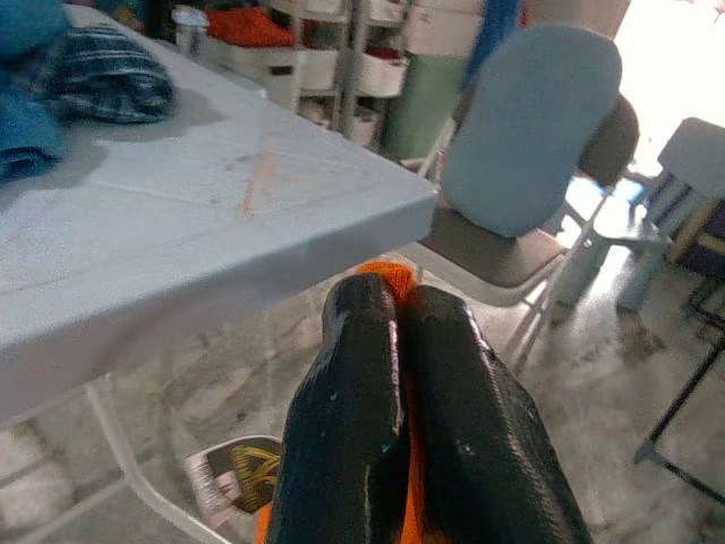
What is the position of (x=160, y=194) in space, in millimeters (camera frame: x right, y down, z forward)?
(-141, -54, 316)

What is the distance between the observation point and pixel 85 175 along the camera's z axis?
32.0 centimetres

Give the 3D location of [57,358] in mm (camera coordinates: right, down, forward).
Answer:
(-144, 40, 214)

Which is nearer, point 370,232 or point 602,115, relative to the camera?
point 370,232

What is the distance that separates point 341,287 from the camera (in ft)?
0.296

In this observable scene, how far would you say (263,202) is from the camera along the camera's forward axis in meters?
0.329

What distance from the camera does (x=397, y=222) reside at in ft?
1.210

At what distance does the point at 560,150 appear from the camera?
0.941 meters

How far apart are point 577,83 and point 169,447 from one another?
1.108 m

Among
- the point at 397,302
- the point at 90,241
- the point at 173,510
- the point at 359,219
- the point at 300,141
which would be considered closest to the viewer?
the point at 397,302

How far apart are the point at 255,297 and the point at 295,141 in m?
0.206

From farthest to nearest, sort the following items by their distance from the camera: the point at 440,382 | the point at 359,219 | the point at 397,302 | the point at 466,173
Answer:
the point at 466,173 → the point at 359,219 → the point at 397,302 → the point at 440,382

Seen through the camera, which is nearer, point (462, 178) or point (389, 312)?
point (389, 312)

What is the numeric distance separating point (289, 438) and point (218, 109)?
1.552 feet

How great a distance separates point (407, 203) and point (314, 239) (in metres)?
0.100

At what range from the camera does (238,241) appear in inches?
11.18

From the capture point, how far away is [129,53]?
1.230 ft

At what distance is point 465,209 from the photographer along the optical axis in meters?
1.055

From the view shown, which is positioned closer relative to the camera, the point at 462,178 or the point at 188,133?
the point at 188,133

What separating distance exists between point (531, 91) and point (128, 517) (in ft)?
3.716

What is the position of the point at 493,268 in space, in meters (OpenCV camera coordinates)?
(0.253, -0.010, 0.915)

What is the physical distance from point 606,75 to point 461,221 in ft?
1.332

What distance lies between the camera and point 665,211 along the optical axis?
1.497 metres
